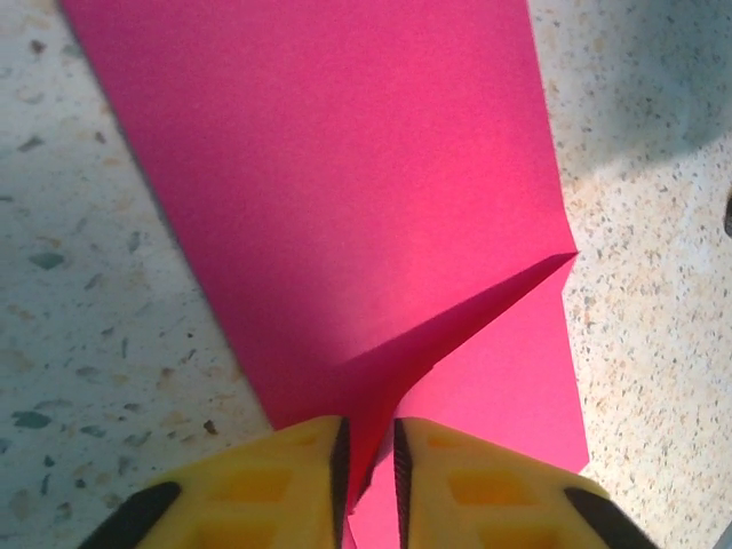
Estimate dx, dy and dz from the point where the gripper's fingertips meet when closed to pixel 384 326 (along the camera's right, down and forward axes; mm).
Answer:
(3, -22, 12)

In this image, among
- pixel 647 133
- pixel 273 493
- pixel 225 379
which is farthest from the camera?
pixel 647 133

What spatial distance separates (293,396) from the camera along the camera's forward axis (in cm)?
9.6

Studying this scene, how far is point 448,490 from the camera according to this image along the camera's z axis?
0.205 ft

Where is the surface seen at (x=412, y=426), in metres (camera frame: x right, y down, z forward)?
(0.009, 0.028, 0.082)

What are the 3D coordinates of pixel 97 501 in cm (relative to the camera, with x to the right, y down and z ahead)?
(-4.8, 4.1, 7.9)

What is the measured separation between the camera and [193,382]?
0.085 metres

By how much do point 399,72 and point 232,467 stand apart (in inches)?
3.29

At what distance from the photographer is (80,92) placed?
69 millimetres

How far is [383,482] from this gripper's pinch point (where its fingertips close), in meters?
0.028

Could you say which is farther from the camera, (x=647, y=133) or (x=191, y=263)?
(x=647, y=133)

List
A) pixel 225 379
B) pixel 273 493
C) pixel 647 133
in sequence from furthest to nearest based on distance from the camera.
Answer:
pixel 647 133 → pixel 225 379 → pixel 273 493

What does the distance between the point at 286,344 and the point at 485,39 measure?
0.086 metres

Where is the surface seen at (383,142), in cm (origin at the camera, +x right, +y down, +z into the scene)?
(0.4, -2.9, 9.8)

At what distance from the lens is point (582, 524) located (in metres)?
0.053

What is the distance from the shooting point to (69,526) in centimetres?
7.8

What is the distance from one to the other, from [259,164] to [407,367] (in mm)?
60

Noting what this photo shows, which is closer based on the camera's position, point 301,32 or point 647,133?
point 301,32

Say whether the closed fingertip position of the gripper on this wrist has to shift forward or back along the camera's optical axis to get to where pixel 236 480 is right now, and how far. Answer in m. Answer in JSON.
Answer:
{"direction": "back", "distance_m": 0.026}

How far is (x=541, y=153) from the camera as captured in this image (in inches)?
4.90

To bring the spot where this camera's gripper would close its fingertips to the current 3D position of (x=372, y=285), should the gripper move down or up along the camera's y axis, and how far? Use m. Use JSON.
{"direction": "up", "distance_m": 0.032}

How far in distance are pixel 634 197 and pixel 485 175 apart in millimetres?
72

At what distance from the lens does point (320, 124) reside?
0.089 metres

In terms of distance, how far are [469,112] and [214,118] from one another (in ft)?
0.201

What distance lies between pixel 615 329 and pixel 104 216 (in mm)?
162

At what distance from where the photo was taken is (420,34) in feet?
0.321
